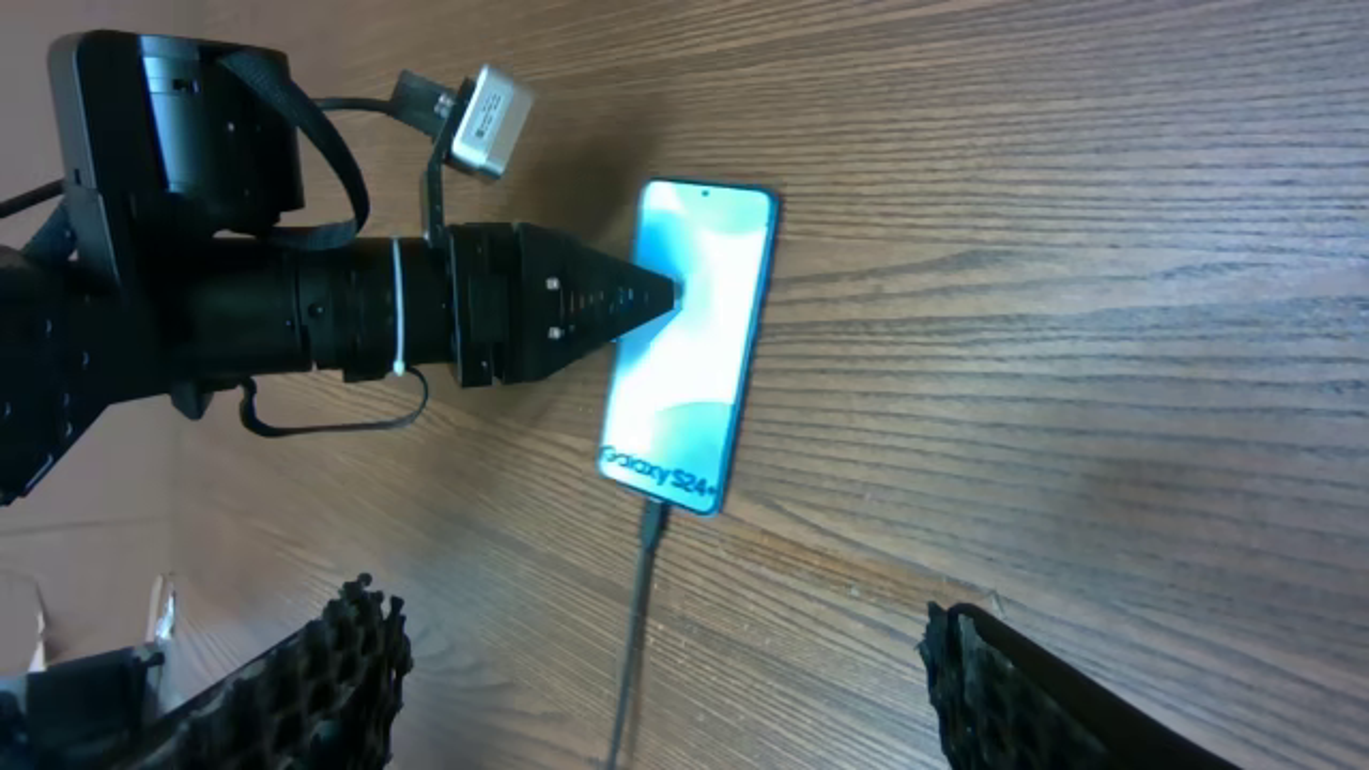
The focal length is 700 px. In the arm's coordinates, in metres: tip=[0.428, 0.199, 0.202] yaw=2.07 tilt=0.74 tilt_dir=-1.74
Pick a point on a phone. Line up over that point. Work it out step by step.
Phone: at (706, 223)
Spot straight below the gripper: (1000, 475)
Offset right in the picture: about -0.131 m
Offset up in the picture: about 0.111 m
Picture right, in the arm's axes = (cos(yaw), sin(yaw)) = (cos(2.07), sin(2.07)) = (-0.479, 0.878)
Picture up, in the arm's axes = (-sin(yaw), cos(yaw)) = (-0.878, -0.479)
Move = offset right * picture right + offset up * picture up = -0.131 * (-0.479, 0.878) + 0.111 * (-0.878, -0.479) = (-0.035, -0.168) m
New position = tip + move = (0.428, 0.199) + (-0.035, -0.168) = (0.393, 0.031) m
Length of the move = sqrt((-0.035)^2 + (-0.168)^2) = 0.172 m
Lined up already (within 0.02 m)? 0.172 >= 0.02, so no
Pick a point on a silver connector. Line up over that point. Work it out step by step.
Silver connector: at (501, 99)
Spot straight below the gripper: (1000, 475)
Offset right in the picture: about -0.168 m
Offset up in the picture: about 0.149 m
Picture right, in the arm's axes = (cos(yaw), sin(yaw)) = (cos(2.07), sin(2.07)) = (-0.479, 0.878)
Picture up, in the arm's axes = (-sin(yaw), cos(yaw)) = (-0.878, -0.479)
Move = offset right * picture right + offset up * picture up = -0.168 * (-0.479, 0.878) + 0.149 * (-0.878, -0.479) = (-0.050, -0.219) m
New position = tip + move = (0.428, 0.199) + (-0.050, -0.219) = (0.378, -0.020) m
Length of the move = sqrt((-0.050)^2 + (-0.219)^2) = 0.225 m
Lined up already (within 0.02 m)? 0.225 >= 0.02, so no
